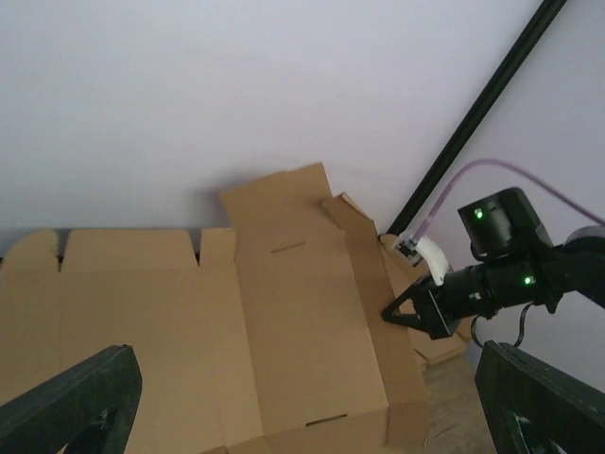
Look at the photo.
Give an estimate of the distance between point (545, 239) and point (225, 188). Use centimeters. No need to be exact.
52cm
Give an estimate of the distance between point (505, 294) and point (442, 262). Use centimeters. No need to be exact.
8cm
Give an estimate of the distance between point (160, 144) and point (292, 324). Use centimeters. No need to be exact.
35cm
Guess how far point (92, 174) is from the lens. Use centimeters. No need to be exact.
56cm
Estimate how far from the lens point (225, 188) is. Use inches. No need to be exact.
28in
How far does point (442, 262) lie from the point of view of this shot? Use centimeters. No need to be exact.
46cm
